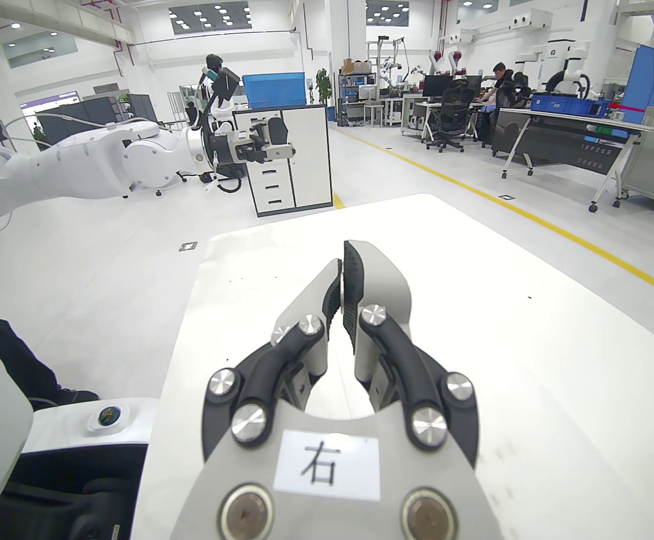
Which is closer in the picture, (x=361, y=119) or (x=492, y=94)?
(x=492, y=94)

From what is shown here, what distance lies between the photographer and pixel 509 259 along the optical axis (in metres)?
0.401

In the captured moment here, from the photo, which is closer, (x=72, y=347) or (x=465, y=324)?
(x=465, y=324)

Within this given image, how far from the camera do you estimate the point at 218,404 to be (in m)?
0.064

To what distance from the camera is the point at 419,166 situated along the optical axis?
3.360m

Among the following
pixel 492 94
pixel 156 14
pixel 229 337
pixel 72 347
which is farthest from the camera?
pixel 156 14

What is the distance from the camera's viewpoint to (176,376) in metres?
0.296

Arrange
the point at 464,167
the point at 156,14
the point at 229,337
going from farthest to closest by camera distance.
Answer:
1. the point at 156,14
2. the point at 464,167
3. the point at 229,337

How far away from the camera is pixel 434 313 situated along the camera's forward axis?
327 mm

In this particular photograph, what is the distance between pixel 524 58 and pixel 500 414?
18.525ft

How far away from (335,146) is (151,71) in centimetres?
431.6

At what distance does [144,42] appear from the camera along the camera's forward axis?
4.542 m

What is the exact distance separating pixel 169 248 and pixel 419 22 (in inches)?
263.15

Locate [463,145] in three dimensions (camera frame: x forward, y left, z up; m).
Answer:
(4.109, -2.222, 1.911)

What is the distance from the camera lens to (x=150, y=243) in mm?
2188

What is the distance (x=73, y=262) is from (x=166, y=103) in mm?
4749

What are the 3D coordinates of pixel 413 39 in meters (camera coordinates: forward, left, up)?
(5.175, -1.771, 4.831)

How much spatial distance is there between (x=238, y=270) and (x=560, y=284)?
1.724ft

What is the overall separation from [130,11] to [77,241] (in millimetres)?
5240

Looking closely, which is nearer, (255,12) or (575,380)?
(575,380)

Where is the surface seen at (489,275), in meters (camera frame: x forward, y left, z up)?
(0.374, -0.241, -0.026)

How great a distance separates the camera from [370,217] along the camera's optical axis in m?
0.588

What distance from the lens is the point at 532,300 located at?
324 mm
